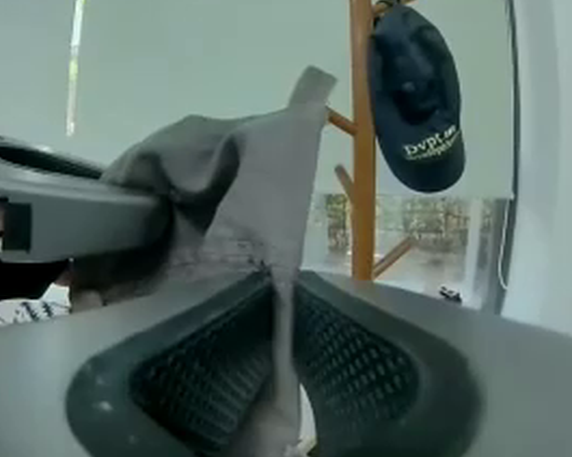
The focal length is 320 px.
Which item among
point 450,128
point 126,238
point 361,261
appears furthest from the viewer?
point 361,261

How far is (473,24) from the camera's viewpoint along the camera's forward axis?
80.0 centimetres

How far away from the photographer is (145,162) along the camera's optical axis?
149 mm

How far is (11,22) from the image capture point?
126.1 centimetres

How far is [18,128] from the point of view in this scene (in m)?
1.403

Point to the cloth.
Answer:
(242, 218)

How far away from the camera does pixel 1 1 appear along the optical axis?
4.114ft

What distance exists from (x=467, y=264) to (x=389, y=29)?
122.8 cm

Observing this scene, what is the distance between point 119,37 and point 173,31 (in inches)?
11.22

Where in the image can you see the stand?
(357, 39)

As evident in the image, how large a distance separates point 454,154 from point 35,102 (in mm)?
1827

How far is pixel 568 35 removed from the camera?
0.583m

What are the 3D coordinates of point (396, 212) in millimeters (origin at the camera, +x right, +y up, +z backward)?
(446, 52, -1317)

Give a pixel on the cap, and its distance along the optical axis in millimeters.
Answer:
(417, 104), 417 millimeters

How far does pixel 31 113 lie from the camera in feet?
4.427

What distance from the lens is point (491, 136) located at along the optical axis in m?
0.897

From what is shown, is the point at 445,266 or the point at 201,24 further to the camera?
the point at 445,266

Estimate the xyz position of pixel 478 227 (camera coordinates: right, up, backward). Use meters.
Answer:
(0.782, -0.033, -1.270)

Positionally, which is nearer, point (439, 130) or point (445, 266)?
point (439, 130)

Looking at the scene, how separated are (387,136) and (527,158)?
2.423 feet
